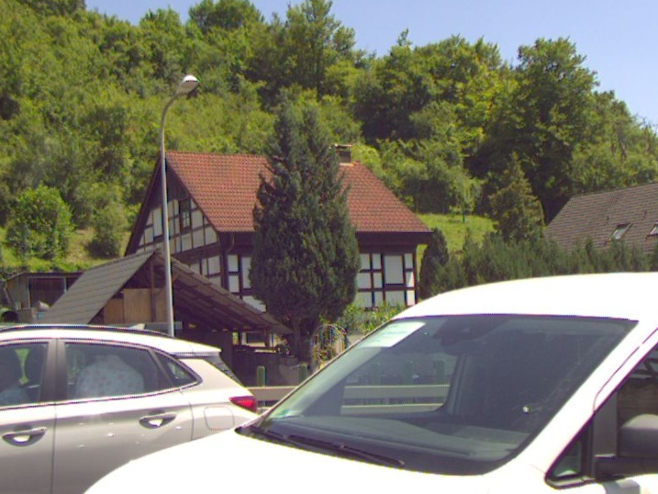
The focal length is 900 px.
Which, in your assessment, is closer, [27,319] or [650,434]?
[650,434]

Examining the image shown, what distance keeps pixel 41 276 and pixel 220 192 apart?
8.00 m

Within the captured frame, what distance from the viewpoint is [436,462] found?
3526 mm

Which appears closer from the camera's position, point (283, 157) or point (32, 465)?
point (32, 465)

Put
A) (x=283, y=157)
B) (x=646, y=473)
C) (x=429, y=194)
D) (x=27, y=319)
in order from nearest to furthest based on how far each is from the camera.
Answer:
(x=646, y=473), (x=283, y=157), (x=27, y=319), (x=429, y=194)

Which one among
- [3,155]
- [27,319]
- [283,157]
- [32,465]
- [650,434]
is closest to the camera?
[650,434]

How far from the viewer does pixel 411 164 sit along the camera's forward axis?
71.3 meters

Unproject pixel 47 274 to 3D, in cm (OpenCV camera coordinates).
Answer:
(-1076, 98, 3360)

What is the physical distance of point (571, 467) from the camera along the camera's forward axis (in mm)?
3268

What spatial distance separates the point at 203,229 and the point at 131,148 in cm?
2778

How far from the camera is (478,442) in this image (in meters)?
3.75

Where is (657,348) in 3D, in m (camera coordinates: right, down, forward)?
(1.73, 0.53, 4.97)

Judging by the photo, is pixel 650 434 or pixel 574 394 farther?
pixel 574 394

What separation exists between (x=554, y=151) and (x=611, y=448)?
73952mm

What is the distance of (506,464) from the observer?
3.36 meters

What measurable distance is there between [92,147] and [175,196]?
16.8 m

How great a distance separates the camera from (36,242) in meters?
43.3

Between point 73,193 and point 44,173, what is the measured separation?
2081 mm

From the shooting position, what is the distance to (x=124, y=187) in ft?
188

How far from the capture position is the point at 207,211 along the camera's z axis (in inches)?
1383

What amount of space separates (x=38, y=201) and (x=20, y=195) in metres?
1.00

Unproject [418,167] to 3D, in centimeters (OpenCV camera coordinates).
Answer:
(665, -574, 7147)

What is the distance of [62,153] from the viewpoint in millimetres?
50959
